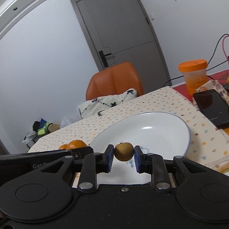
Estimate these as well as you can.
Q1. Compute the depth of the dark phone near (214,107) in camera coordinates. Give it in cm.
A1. Its depth is about 24.4 centimetres.

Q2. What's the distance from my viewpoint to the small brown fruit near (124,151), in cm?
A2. 12.6 centimetres from the camera.

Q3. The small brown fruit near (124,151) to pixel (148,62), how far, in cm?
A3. roughly 174.7 centimetres

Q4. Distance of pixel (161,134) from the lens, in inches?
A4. It's about 10.2 inches away.

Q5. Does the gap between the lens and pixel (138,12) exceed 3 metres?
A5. no

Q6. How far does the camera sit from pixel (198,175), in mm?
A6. I'd say 56 millimetres.

